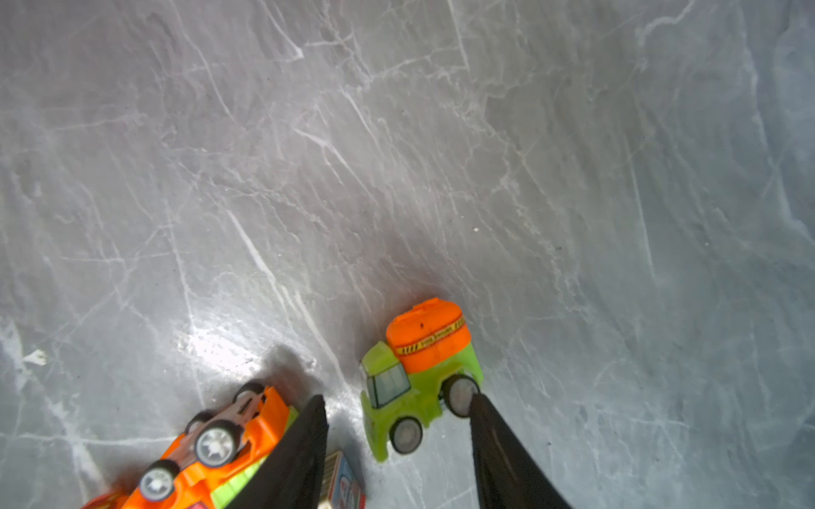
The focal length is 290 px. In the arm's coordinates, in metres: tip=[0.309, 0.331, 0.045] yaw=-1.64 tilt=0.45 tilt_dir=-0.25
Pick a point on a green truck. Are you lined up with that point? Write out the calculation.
Green truck: at (419, 378)
Going straight down, the gripper lands at: (400, 411)
Error right in the image: about 0.006 m
Error up in the image: about 0.007 m
Image right, in the arm's axes = (cos(yaw), sin(yaw)) = (cos(-1.64), sin(-1.64)) = (-0.069, -0.998)
Image up, in the arm's axes = (-sin(yaw), cos(yaw)) = (0.998, -0.069)
Move = error right * image right + error up * image up = 0.006 * (-0.069, -0.998) + 0.007 * (0.998, -0.069) = (0.007, -0.006) m
Target = tip + move = (0.309, 0.331) + (0.007, -0.006) = (0.316, 0.325) m
Length of the move = sqrt(0.007^2 + (-0.006)^2) = 0.009 m
Lined up (within 0.02 m)? 0.009 < 0.02, so yes
